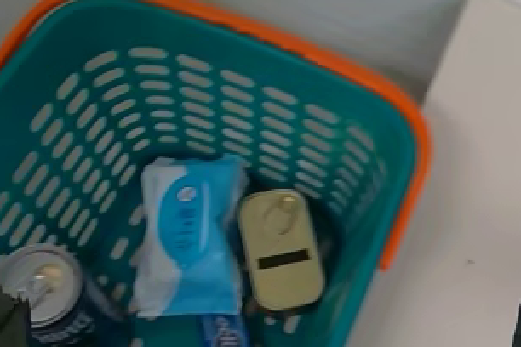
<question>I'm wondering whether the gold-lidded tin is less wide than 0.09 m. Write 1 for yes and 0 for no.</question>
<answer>1</answer>
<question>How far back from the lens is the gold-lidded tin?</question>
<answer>0.540 m or so.</answer>
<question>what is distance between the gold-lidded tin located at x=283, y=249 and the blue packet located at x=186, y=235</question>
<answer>0.078 m</answer>
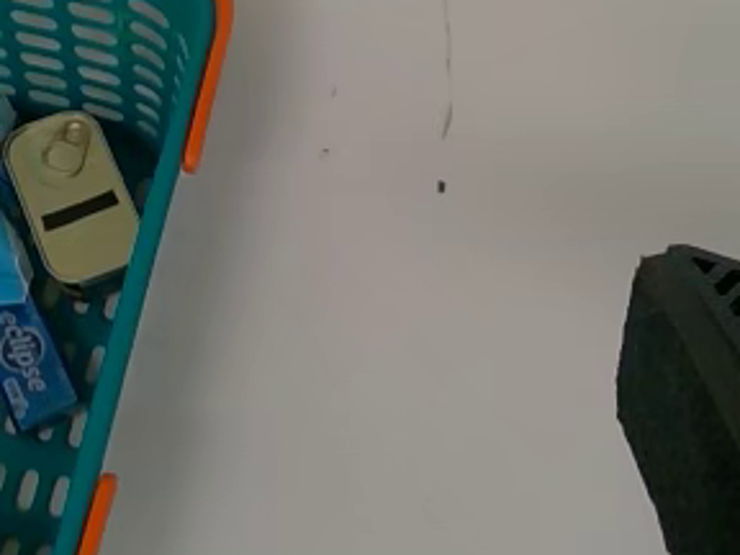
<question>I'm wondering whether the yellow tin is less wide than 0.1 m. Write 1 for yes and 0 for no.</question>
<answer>1</answer>
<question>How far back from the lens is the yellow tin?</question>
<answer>0.560 m or so.</answer>
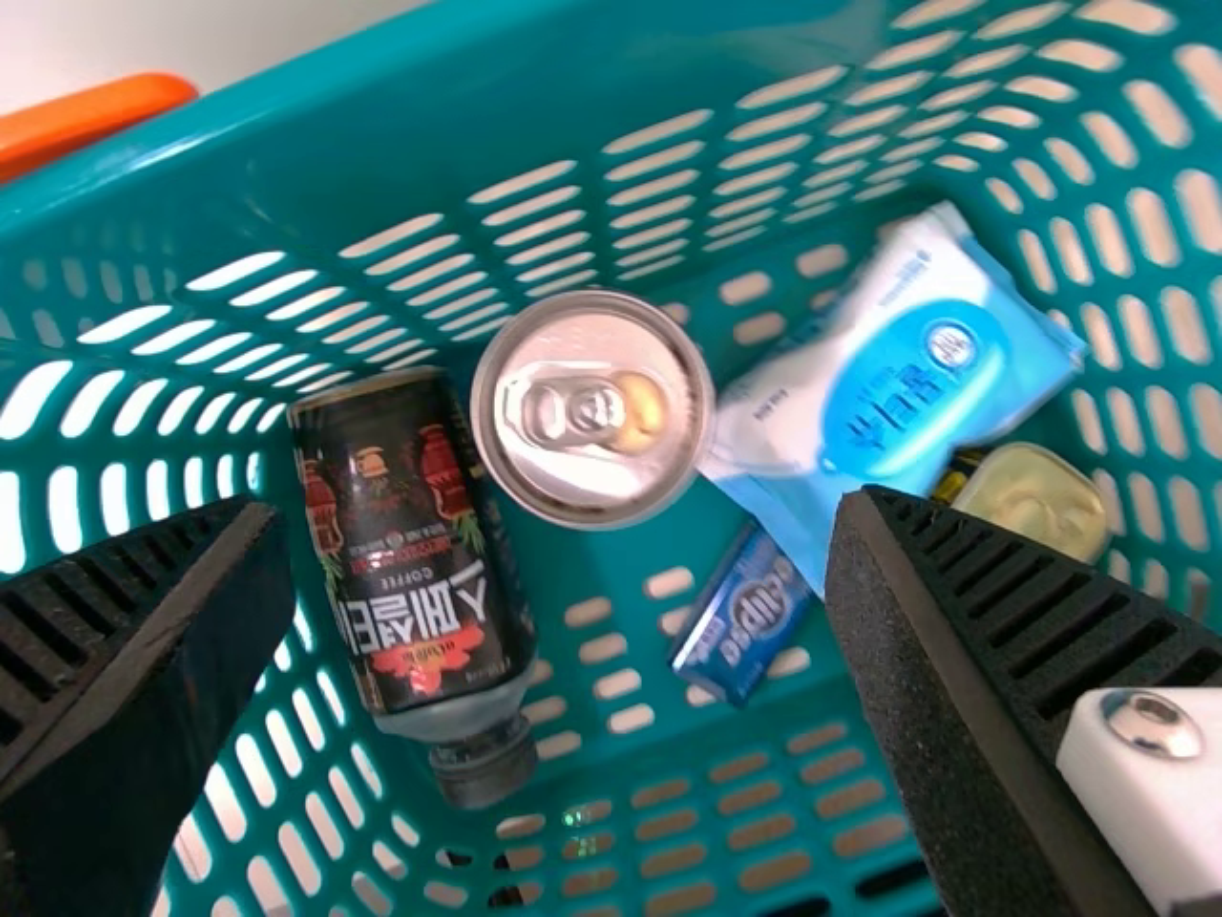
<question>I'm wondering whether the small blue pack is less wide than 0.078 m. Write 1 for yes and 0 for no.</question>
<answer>1</answer>
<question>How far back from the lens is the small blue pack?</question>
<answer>0.309 m or so.</answer>
